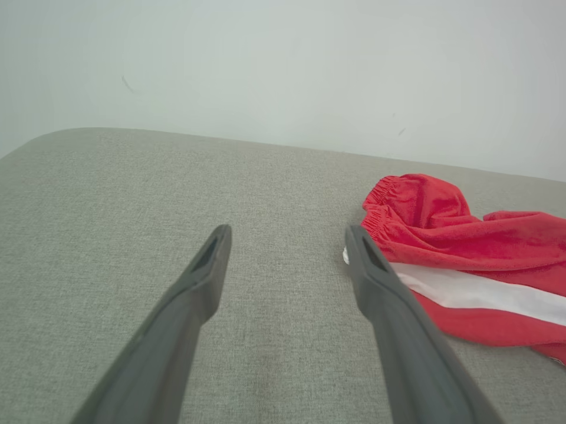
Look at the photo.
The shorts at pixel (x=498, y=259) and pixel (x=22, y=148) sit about 536 millimetres from each other.
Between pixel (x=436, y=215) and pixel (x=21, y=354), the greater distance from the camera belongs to pixel (x=436, y=215).
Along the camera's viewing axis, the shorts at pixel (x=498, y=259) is 228 millimetres out.
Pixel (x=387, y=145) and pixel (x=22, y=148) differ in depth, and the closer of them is pixel (x=22, y=148).
